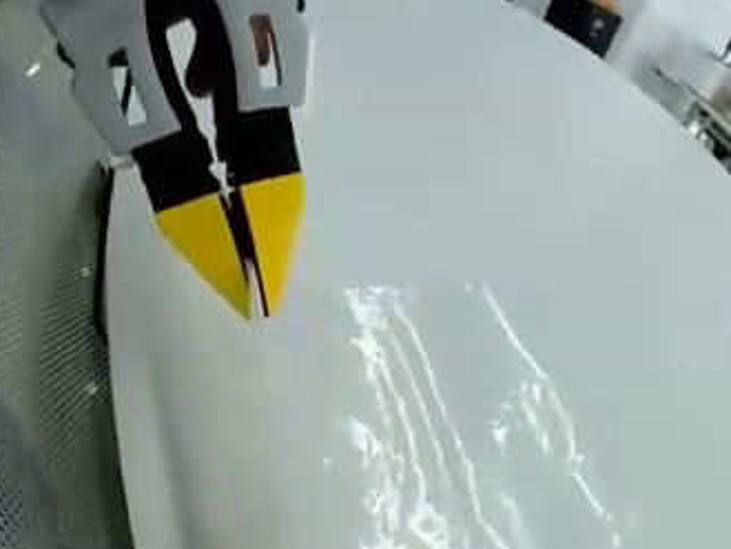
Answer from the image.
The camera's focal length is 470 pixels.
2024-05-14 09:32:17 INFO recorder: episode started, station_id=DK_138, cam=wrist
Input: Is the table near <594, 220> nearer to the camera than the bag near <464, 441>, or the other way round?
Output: The bag
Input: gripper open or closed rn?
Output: The gripper is closed or very nearly closed, with the fingertips almost touching.
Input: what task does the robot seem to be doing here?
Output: It looks like the gripper is about to handle the clear, shiny plastic item lying on the white surface.
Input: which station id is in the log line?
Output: DK_138
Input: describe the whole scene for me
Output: A gripper with yellow tips and grey and black parts reaches in from the top left over a white table with a curved edge. A clear, shiny plastic item, likely a bag, lies on the table and reflects the light. Grey mesh-like material is on the left, and some blurry items are in the background at the top right.
